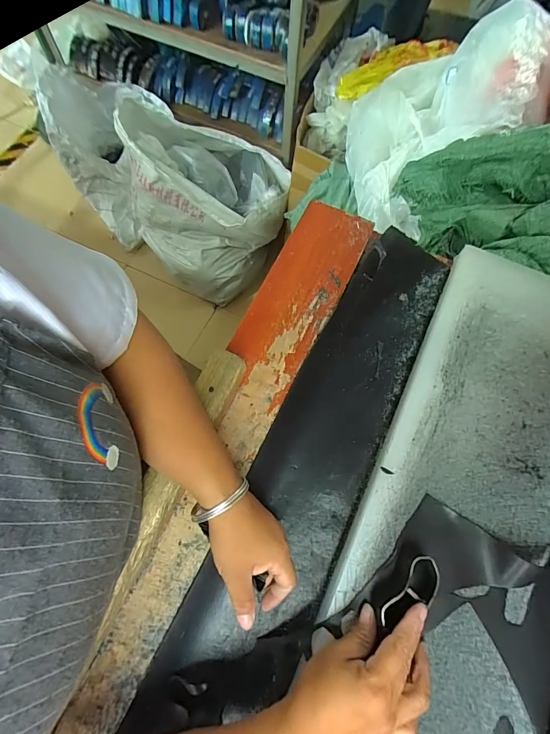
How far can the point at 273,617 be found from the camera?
39.4 cm

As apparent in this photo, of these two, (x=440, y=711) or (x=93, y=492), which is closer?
(x=93, y=492)

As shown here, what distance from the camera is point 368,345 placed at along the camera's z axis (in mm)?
507

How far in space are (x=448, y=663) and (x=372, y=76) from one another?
1369 mm

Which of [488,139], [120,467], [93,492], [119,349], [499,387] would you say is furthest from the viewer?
[488,139]

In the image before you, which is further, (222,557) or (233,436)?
(233,436)

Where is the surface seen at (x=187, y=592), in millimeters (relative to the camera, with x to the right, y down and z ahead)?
(-94, 244, 386)

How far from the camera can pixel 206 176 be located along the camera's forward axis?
4.048 feet

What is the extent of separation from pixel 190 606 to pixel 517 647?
0.34 metres

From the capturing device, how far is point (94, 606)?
23.7cm

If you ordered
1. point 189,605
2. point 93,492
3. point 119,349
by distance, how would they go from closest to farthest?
1. point 93,492
2. point 119,349
3. point 189,605

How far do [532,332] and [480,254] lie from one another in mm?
132

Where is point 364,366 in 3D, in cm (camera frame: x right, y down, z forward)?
(12.5, 0.0, 49.5)

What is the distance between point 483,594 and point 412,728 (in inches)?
5.51

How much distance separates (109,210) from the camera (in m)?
1.46

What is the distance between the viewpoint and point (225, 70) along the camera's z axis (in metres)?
1.11

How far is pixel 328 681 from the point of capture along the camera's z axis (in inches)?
12.02

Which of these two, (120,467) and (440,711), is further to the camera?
(440,711)

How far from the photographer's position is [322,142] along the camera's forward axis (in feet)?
4.00

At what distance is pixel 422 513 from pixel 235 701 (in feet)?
0.90

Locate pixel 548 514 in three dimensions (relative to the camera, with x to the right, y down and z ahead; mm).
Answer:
(309, 166, 403)

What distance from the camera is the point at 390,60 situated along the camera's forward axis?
43.15 inches

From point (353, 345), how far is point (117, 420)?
0.34 metres
